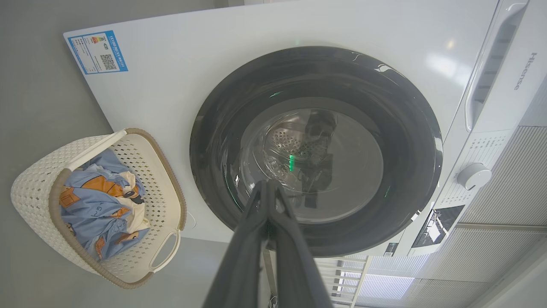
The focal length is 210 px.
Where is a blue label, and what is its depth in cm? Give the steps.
Pixel: (95, 47)
Opposite edges: (94, 33), (100, 72)
Apparent span = sqrt((100 - 94)^2 + (72 - 33)^2) = 39 px
Actual span: about 5.8 cm
Depth = focal length * actual span / apparent span = 210 * 5.8 / 39 = 31.2 cm
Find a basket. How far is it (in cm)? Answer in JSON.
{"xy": [128, 270], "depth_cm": 41.2}
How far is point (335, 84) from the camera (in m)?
0.307
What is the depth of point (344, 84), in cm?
30.6
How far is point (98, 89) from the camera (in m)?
0.356
